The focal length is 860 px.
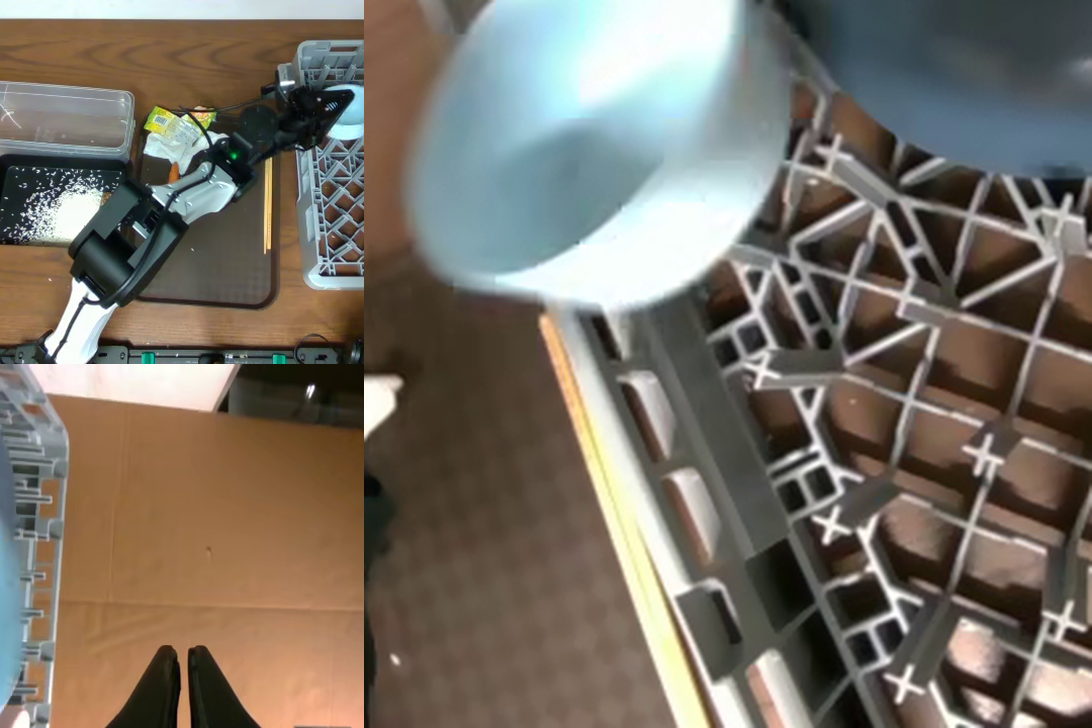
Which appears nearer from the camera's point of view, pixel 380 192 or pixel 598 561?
pixel 598 561

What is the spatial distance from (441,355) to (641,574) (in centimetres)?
15.0

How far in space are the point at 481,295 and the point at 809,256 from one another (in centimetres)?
17.2

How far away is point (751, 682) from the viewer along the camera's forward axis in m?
0.308

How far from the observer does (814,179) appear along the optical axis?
0.354 m

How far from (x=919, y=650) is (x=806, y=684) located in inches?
2.13

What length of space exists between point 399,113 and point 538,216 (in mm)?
243

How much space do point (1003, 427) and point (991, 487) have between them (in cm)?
2.8

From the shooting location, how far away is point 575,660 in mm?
413

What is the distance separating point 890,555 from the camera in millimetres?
351

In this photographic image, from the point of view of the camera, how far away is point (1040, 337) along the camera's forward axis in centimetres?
31.3

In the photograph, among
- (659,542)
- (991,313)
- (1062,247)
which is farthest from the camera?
(991,313)

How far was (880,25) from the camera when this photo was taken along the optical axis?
0.263 m

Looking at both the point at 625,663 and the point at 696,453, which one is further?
the point at 625,663

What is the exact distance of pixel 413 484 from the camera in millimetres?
449

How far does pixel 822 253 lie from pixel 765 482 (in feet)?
0.320

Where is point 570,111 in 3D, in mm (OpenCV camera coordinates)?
(-48, -78, 267)

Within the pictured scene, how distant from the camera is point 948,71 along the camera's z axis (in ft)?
0.839

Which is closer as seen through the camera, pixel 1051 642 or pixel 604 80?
pixel 604 80

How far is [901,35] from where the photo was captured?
0.853 ft

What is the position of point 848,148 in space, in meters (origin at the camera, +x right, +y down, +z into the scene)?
(0.050, -0.089, 0.345)

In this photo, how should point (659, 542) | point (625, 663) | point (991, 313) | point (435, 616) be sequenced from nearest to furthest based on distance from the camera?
1. point (659, 542)
2. point (991, 313)
3. point (625, 663)
4. point (435, 616)

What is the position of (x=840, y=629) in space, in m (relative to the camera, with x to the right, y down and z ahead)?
(0.046, 0.107, 0.345)
